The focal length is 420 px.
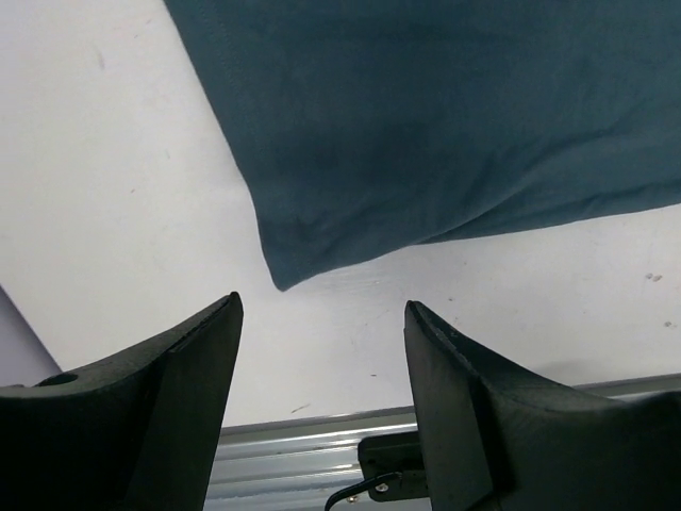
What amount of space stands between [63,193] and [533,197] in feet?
0.826

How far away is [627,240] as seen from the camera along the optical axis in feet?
0.761

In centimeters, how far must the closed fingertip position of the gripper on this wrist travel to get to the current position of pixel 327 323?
11.8

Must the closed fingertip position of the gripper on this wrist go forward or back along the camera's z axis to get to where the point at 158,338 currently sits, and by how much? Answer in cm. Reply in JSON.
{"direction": "back", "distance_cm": 4.6}

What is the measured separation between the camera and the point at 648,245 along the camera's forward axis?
233mm

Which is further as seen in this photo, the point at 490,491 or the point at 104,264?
the point at 104,264

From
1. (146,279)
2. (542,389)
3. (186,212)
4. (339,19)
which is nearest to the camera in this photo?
(542,389)

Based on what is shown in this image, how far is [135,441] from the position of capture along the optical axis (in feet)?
0.244

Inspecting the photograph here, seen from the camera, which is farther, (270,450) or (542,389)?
(270,450)

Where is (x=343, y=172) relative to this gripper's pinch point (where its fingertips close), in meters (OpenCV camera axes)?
(0.008, -0.061, 0.064)

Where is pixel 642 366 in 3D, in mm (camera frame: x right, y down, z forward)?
(205, 73, 278)

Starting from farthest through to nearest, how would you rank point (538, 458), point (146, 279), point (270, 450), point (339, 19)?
point (270, 450) > point (146, 279) > point (339, 19) > point (538, 458)

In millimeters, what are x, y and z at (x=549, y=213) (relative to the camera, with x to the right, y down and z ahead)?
(112, -24, 221)

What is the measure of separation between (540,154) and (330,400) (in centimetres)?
21.0

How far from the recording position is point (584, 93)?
0.192 m

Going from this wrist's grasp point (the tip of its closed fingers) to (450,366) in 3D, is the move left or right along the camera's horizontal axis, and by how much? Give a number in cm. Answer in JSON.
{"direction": "right", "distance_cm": 3.0}

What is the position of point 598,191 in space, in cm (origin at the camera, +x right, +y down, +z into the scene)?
(13.5, -3.5, 21.5)

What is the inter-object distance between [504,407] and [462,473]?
28 mm

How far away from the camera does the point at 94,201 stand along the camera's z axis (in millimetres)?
227

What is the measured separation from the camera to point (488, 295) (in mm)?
252

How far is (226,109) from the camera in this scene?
0.200 meters

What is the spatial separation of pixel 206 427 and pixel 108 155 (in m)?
0.165

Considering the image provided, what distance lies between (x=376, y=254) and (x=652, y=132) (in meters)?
0.148

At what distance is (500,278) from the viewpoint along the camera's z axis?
9.69 inches

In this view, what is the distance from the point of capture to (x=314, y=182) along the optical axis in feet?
0.709

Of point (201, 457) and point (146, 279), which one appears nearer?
point (201, 457)

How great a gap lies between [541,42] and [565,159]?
5.7 centimetres
